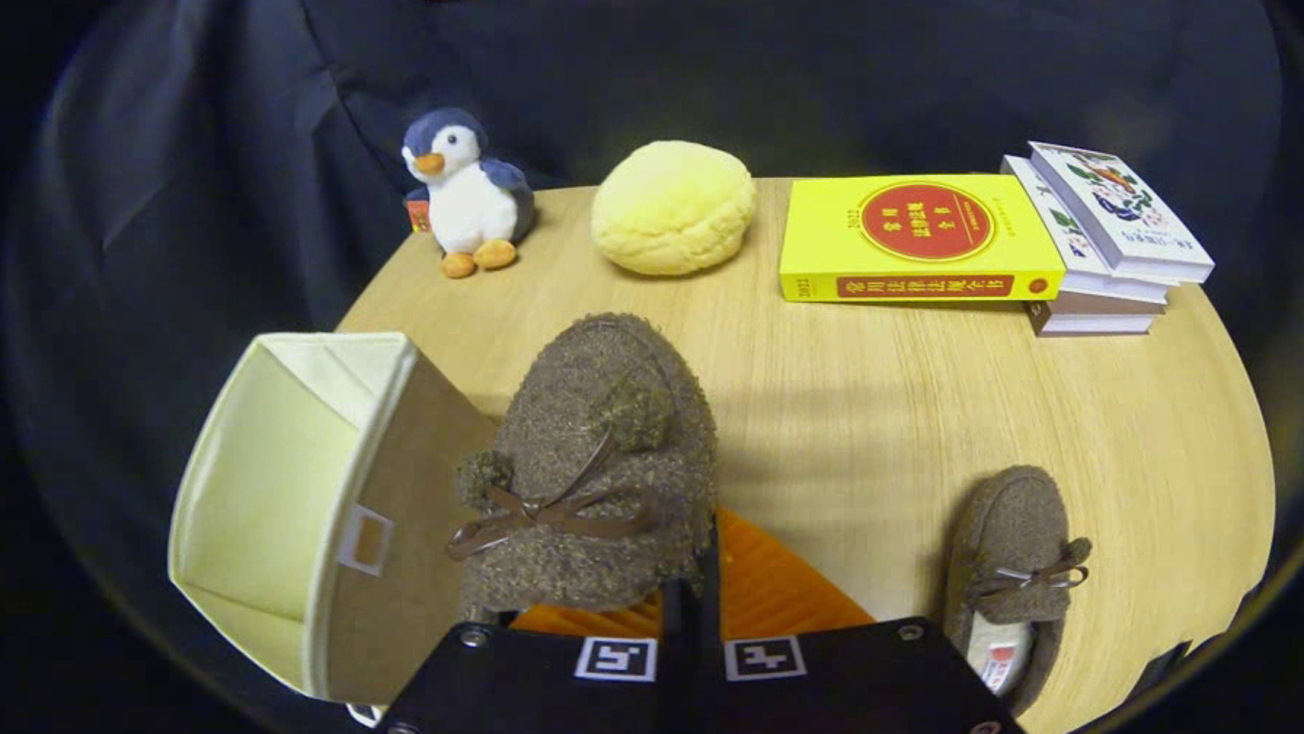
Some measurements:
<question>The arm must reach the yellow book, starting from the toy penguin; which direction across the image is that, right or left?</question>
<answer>Right.</answer>
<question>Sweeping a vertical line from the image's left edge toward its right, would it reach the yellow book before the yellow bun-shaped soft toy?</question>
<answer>No.</answer>
